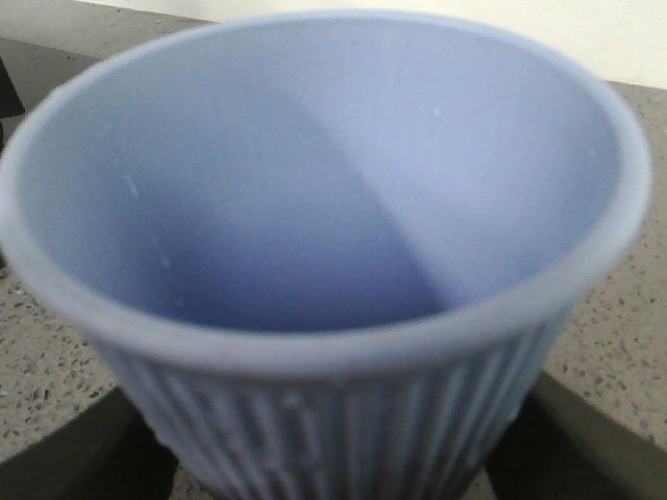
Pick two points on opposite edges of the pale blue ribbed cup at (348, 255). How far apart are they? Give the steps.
Actual size ≈ 6.0 cm
Edges: (7, 255), (617, 255)
Apparent size = 617 - 7 = 610 px
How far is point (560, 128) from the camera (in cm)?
7.5
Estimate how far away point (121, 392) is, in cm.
10.3
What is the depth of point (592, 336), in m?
0.172
